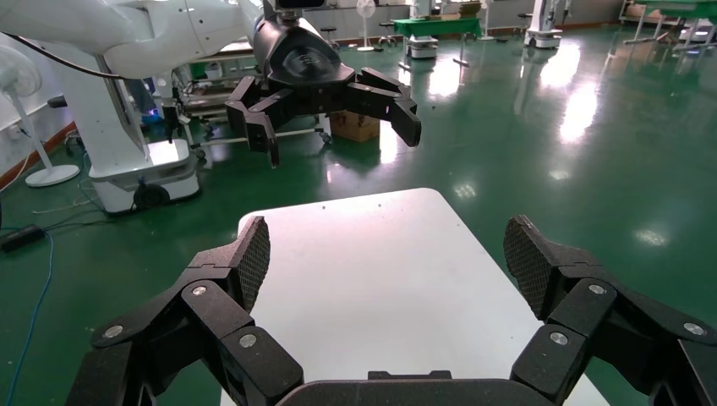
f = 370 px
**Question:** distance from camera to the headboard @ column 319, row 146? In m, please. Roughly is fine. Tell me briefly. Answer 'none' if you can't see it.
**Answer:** none

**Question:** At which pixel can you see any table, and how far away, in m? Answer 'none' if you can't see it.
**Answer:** column 372, row 279, 0.8 meters

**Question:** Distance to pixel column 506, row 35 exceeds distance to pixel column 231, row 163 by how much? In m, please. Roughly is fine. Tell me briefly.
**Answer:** Pixel column 506, row 35 sits 3.6 meters further back.

